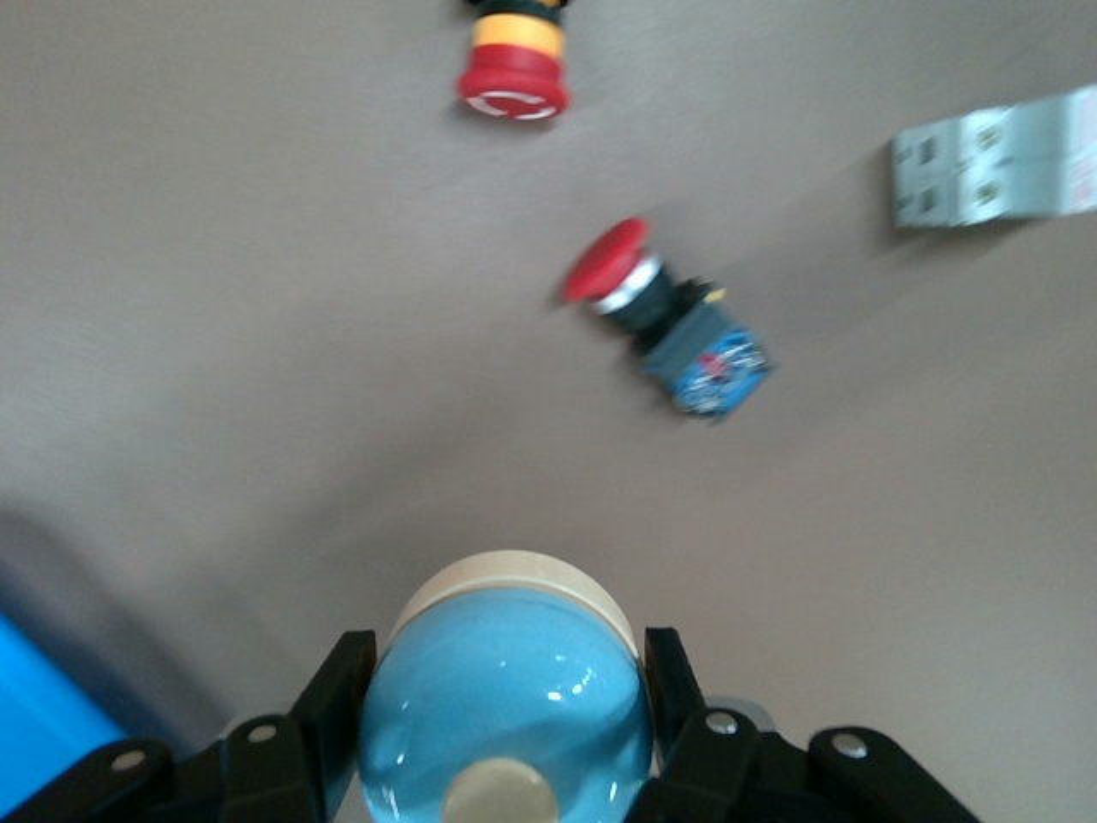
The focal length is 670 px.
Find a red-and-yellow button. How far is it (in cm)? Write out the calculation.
Location: (511, 60)
Opposite edges: (467, 60), (563, 60)
Size in the image = 563 - 467 = 96 px
Physical size ≈ 3.1 cm
Distance = focal length * physical size / size in the image = 670 * 3.1 / 96 = 21.6 cm
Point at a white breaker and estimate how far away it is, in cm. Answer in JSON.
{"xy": [993, 163], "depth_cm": 22.1}
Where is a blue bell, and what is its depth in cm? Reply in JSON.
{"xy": [508, 695], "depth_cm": 11.3}
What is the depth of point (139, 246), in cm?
23.9
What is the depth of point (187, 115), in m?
0.230
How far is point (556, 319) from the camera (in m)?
0.263
